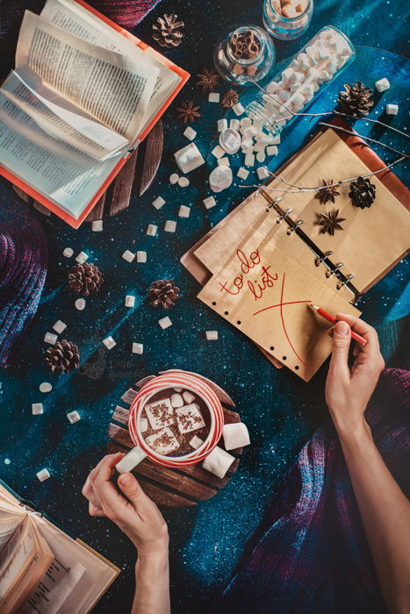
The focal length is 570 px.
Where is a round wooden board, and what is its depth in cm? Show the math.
Location: (124, 179)
Endpoints: (45, 214), (162, 147)
Apparent size = √((162 - 45)² + (214 - 147)²) = 135 px
True size ≈ 15.0 cm
Depth = focal length · true size / apparent size = 570 · 15.0 / 135 = 63.3 cm
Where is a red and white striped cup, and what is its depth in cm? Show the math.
Location: (142, 402)
Endpoints: (118, 472), (209, 386)
Apparent size = √((209 - 118)² + (472 - 386)²) = 125 px
True size ≈ 13.1 cm
Depth = focal length · true size / apparent size = 570 · 13.1 / 125 = 59.7 cm
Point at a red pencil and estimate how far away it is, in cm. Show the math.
Location: (334, 321)
Endpoints: (310, 304), (365, 343)
Apparent size = √((365 - 310)² + (343 - 304)²) = 67 px
True size ≈ 7.2 cm
Depth = focal length · true size / apparent size = 570 · 7.2 / 67 = 61.3 cm
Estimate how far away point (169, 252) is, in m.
0.635
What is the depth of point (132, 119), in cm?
61.3
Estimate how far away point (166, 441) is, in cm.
60.9
